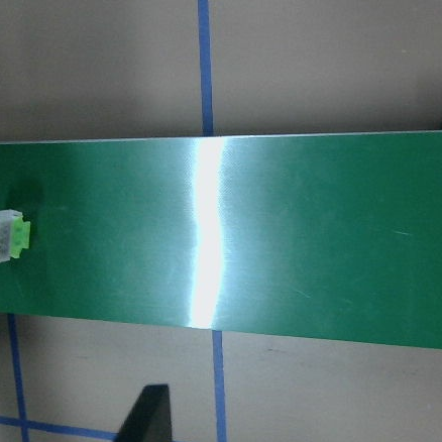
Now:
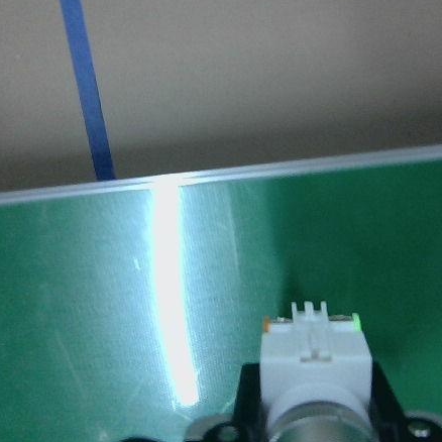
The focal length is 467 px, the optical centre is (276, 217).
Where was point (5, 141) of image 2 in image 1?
[158, 119]
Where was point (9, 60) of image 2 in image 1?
[168, 76]
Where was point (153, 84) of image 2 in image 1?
[242, 95]
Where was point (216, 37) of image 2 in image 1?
[278, 73]
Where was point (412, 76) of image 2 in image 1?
[380, 102]
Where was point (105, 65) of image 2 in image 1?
[218, 83]
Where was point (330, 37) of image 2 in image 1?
[338, 78]
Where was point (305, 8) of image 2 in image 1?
[326, 62]
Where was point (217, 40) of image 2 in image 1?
[278, 75]
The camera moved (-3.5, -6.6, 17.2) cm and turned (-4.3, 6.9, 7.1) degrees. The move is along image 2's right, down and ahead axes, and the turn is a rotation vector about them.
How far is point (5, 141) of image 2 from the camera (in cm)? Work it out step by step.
Match in image 1: (158, 119)
Lens distortion: small
Corrected for the turn = (158, 119) rotated by (4.3, -6.9, -7.1) degrees = (79, 97)
Shift in x = 79 - 5 = 74 px
Pixels from centre = 79 - 276 = -197 px
Depth = (focal length · move right - pixels from centre · move ahead) / shift = (467 · (-3.5) - (-197) · 17.2) / 74 = (-1634.5 - (-3388.4)) / 74 = 1753.9 / 74 = 23.7 cm
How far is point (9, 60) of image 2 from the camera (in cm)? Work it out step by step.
Match in image 1: (168, 76)
Lens distortion: small
Corrected for the turn = (168, 76) rotated by (4.3, -6.9, -7.1) degrees = (83, 50)
Shift in x = 83 - 9 = 74 px
Pixels from centre = 83 - 276 = -193 px
Depth = (focal length · move right - pixels from centre · move ahead) / shift = (467 · (-3.5) - (-193) · 17.2) / 74 = (-1634.5 - (-3319.6)) / 74 = 1685.1 / 74 = 22.8 cm
